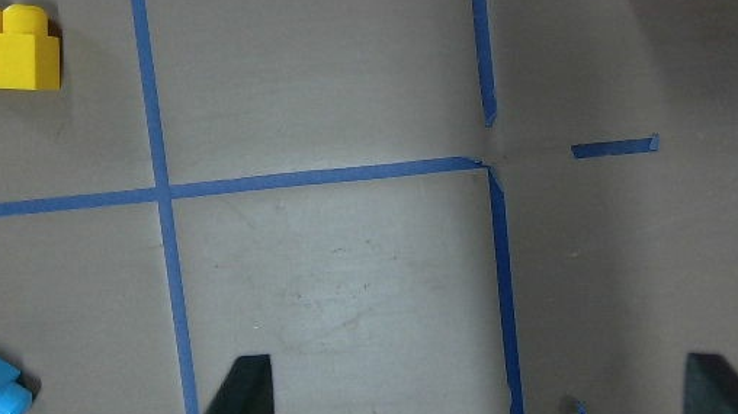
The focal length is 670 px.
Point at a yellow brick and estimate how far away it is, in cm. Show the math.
Pixel: (9, 47)
Endpoints: (12, 5), (12, 89)
Apparent span = 89 - 5 = 84 px
Physical span ≈ 5.8 cm
Depth = focal length * physical span / apparent span = 670 * 5.8 / 84 = 46.3 cm
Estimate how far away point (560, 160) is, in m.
0.480
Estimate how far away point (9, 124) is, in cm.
48.6
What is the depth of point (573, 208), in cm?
48.3
